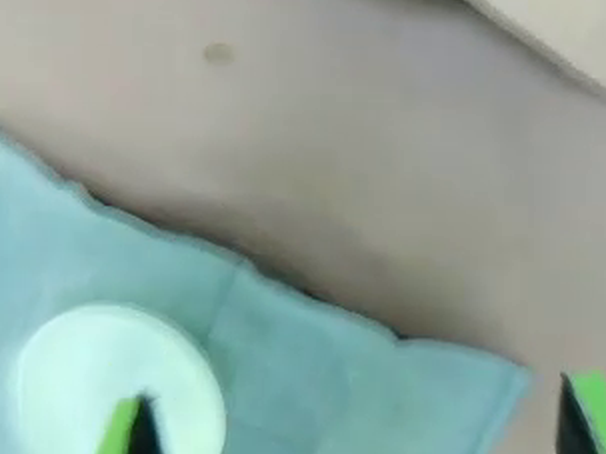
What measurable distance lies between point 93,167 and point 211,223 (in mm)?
74

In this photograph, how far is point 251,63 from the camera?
1.250 feet

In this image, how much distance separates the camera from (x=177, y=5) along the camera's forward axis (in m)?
0.378

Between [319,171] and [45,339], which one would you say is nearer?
[45,339]

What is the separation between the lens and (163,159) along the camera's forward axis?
392 millimetres

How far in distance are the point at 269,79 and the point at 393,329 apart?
15.3 centimetres

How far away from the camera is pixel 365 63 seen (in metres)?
0.378

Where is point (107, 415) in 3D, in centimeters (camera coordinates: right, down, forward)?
(-10.3, 9.7, 36.1)

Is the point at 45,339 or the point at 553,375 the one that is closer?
the point at 45,339

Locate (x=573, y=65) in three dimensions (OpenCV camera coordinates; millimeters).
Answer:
(139, -84, 352)

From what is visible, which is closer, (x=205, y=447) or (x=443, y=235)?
(x=205, y=447)

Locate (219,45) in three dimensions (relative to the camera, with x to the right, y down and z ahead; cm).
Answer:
(-4.7, -9.7, 38.0)

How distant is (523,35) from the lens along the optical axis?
0.350 m

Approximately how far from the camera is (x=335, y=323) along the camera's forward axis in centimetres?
37.7

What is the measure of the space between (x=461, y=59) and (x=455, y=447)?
217 mm

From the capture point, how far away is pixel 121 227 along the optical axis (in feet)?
1.230

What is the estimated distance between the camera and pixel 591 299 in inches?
15.49

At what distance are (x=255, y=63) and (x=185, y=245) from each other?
103 mm

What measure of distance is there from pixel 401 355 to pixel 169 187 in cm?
15.4

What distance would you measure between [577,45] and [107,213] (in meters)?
0.261

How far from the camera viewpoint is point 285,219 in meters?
0.394
